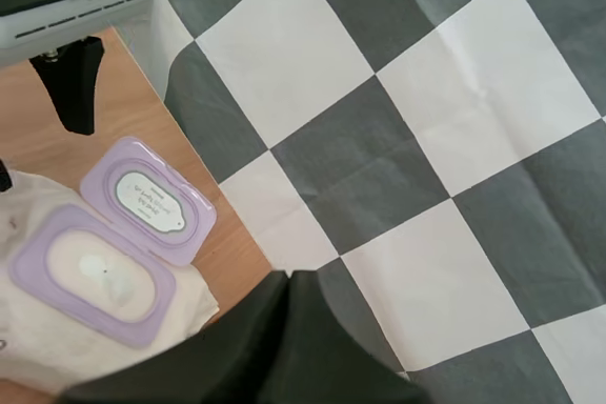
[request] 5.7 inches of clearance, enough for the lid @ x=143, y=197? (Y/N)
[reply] Y.
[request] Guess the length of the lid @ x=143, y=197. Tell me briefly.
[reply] It comes to about 4.3 inches.
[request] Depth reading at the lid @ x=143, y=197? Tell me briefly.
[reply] Estimated at 13.3 inches.
